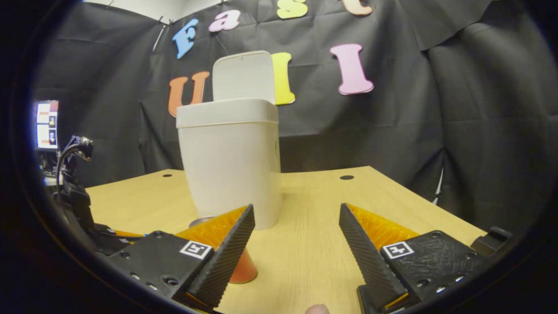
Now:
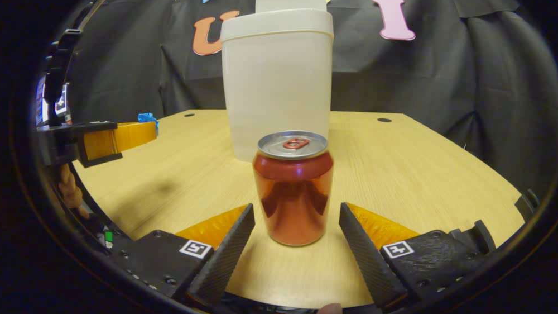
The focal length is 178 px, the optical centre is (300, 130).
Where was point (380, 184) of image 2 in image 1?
[319, 251]
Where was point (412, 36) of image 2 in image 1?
[370, 87]
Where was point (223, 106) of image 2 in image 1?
hidden
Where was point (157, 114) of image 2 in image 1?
[139, 170]
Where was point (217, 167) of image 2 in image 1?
hidden
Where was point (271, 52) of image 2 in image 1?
[214, 143]
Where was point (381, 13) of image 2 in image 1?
[339, 66]
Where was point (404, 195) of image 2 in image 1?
[339, 261]
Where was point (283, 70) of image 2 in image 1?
[225, 159]
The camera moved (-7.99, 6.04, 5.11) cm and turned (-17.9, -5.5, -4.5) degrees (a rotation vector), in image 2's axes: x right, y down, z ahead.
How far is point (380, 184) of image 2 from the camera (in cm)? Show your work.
Match in image 1: (319, 251)
Lens distortion: too large to triangulate
Depth by eye ≈ 24.3 cm
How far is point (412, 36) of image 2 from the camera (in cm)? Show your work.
Match in image 1: (370, 87)
Lens distortion: too large to triangulate
Depth by eye ≈ 56.6 cm
